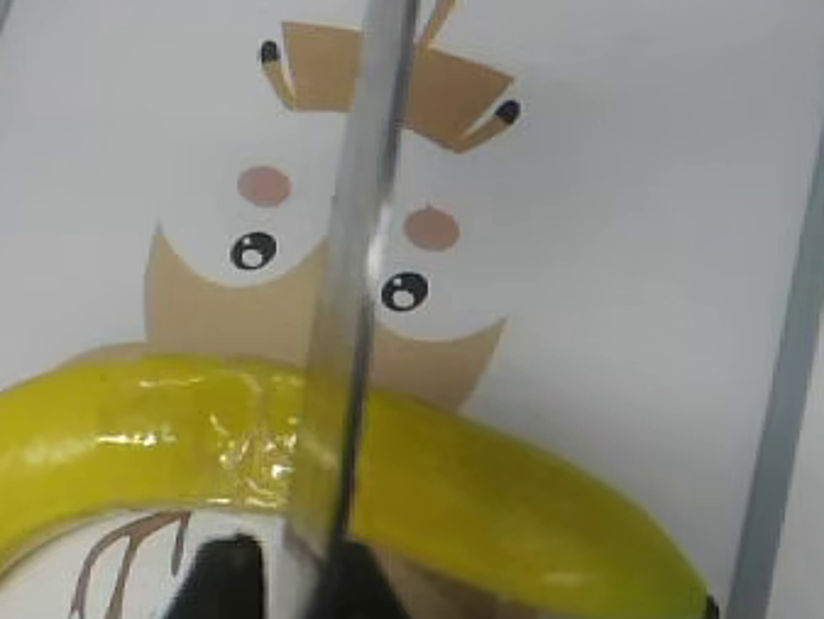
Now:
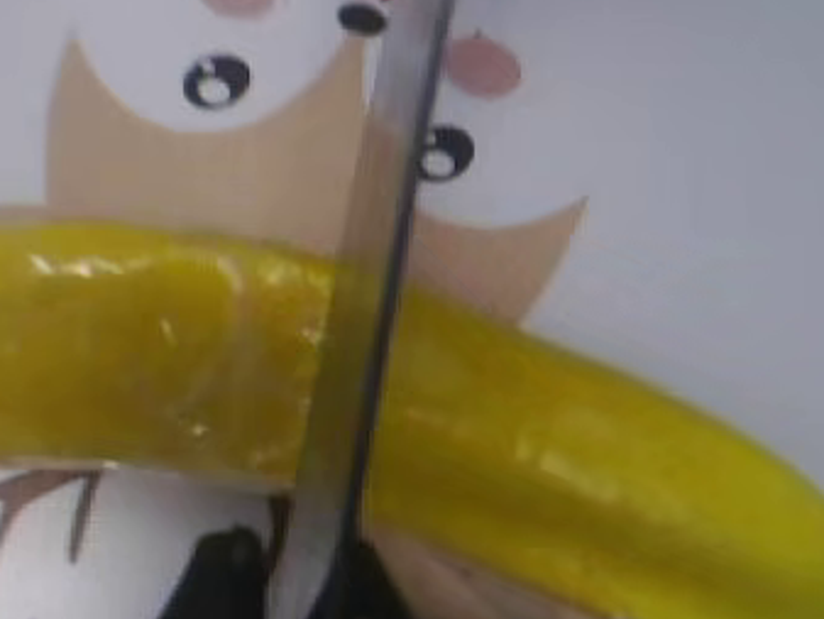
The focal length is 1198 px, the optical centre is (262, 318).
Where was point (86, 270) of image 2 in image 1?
[166, 386]
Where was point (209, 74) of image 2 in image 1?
[247, 246]
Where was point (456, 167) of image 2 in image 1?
[415, 300]
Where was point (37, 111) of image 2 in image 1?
[141, 280]
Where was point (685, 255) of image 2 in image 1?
[579, 347]
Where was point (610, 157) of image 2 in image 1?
[523, 283]
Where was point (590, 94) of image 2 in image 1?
[508, 240]
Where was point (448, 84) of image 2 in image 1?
[410, 241]
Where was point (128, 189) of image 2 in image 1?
[200, 327]
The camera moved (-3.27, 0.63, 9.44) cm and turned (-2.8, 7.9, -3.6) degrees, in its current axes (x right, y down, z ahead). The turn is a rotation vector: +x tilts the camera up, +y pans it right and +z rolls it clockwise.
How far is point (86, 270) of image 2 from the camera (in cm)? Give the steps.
Same point in image 1: (166, 386)
Lens distortion: small
Corrected for the turn = (166, 386) rotated by (2.8, -7.9, 3.6) degrees = (-5, 317)
Disparity in x = -5 - 86 = -91 px
Pixels from centre = -5 - 262 = -267 px
Depth = (focal length × move right - pixels from centre × move ahead) / disparity = (1198 × (-3.27) - (-267) × 9.44) / (-91) = (-3917.46 - (-2520.48)) / (-91) = -1396.98 / (-91) = 15.4 cm
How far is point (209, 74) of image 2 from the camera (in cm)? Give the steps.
Same point in image 1: (247, 246)
Lens distortion: small
Corrected for the turn = (247, 246) rotated by (2.8, -7.9, 3.6) degrees = (87, 180)
Disparity in x = 87 - 209 = -122 px
Pixels from centre = 87 - 262 = -175 px
Depth = (focal length × move right - pixels from centre × move ahead) / disparity = (1198 × (-3.27) - (-175) × 9.44) / (-122) = (-3917.46 - (-1652)) / (-122) = -2265.46 / (-122) = 18.6 cm
